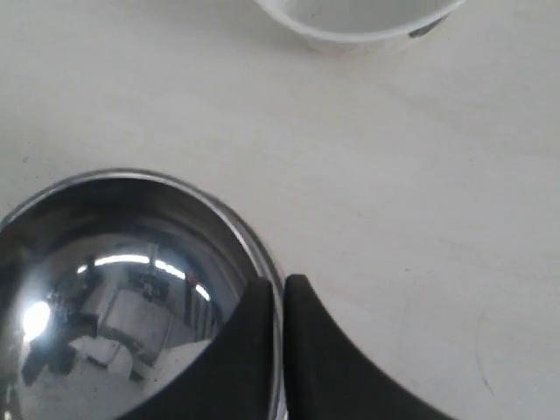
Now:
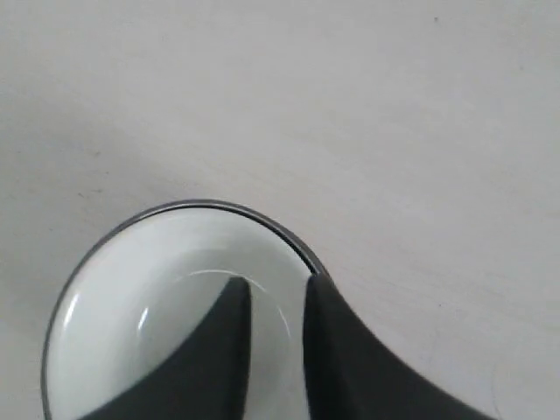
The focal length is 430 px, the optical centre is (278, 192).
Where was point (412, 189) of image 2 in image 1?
[358, 159]
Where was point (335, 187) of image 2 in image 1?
[276, 169]
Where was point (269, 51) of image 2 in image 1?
[195, 39]
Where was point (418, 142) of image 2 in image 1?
[359, 109]
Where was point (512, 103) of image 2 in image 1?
[451, 55]
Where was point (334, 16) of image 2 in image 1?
out of view
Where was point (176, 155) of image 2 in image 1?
[105, 159]
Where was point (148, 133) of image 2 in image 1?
[74, 140]
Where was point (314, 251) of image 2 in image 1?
[260, 240]
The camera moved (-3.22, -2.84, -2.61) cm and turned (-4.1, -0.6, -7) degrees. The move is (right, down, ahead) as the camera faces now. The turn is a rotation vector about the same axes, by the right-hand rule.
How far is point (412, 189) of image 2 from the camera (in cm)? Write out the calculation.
Match in image 1: (358, 159)
Lens distortion: small
With the camera's turn undone = (358, 159) rotated by (4.1, 0.6, 7) degrees = (369, 138)
Parallax in y = 138 - 189 = -51 px
Pixels from centre = 138 - 192 = -54 px
Depth = (focal length × move down - pixels from centre × move ahead) / parallax = (430 × (-2.84) - (-54) × (-2.61)) / (-51) = (-1221.2 - 140.94) / (-51) = -1362.14 / (-51) = 26.7 cm
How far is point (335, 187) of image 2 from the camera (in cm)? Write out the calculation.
Match in image 1: (276, 169)
Lens distortion: small
With the camera's turn undone = (276, 169) rotated by (4.1, 0.6, 7) degrees = (285, 138)
Parallax in x = 285 - 335 = -50 px
Pixels from centre = 285 - 278 = 7 px
Depth = (focal length × move right - pixels from centre × move ahead) / parallax = (430 × (-3.22) - 7 × (-2.61)) / (-50) = (-1384.6 - (-18.27)) / (-50) = -1366.33 / (-50) = 27.3 cm
